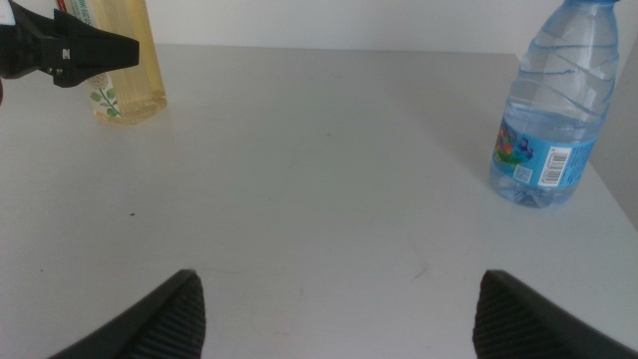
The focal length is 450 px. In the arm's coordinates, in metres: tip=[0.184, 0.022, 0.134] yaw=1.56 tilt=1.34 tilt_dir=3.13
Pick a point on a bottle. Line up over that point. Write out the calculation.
Bottle: at (561, 91)
Going straight down, the gripper lands: below the picture
Offset right in the picture ~ 0.150 m
Offset up in the picture ~ 0.194 m
Picture right, in the arm's axes = (cos(yaw), sin(yaw)) = (cos(1.56), sin(1.56)) = (0.011, 1.000)
Picture up, in the arm's axes = (-sin(yaw), cos(yaw)) = (-1.000, 0.011)
Move = offset right * picture right + offset up * picture up = 0.150 * (0.011, 1.000) + 0.194 * (-1.000, 0.011) = (-0.192, 0.152) m
New position = tip + move = (0.184, 0.022) + (-0.192, 0.152) = (-0.008, 0.174) m
Length of the move = sqrt((-0.192)**2 + 0.152**2) = 0.245 m
Lined up before moving (within 0.02 m)? 0.245 >= 0.02, so no
